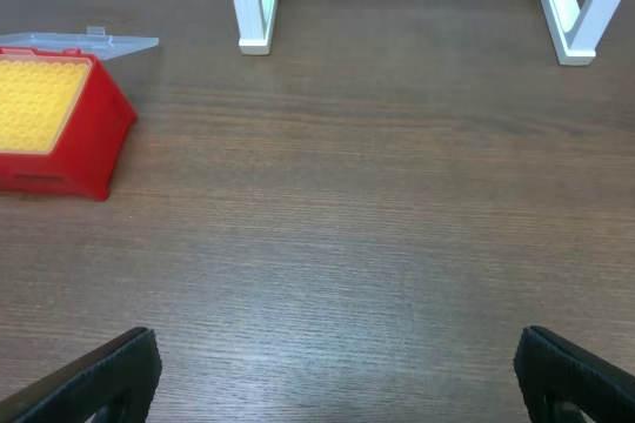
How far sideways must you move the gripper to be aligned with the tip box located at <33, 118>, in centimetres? Probably 19.7 centimetres left.
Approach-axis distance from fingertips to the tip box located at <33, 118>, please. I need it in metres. Estimated 0.167 metres.
